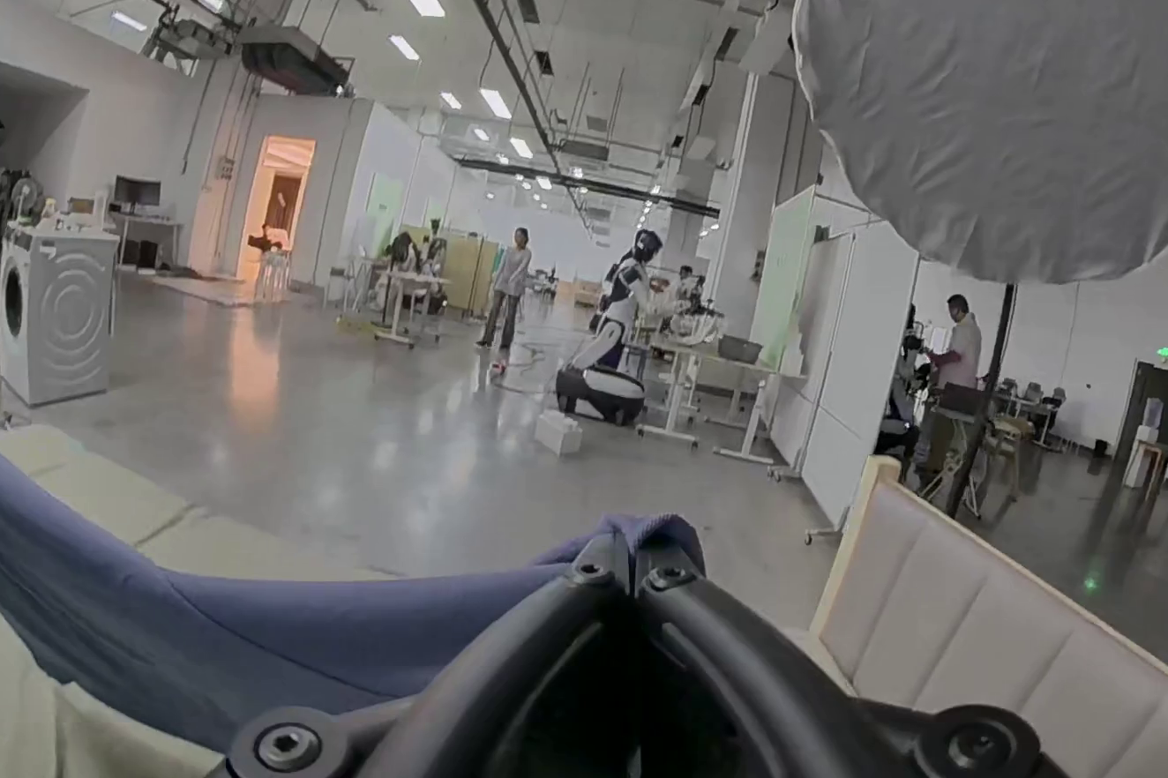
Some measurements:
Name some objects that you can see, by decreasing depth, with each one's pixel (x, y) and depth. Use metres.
1. white stool: [272, 284], 5.310 m
2. ceiling air conditioner: [285, 56], 4.755 m
3. white humanoid robot: [592, 378], 3.807 m
4. computer monitor: [954, 398], 3.106 m

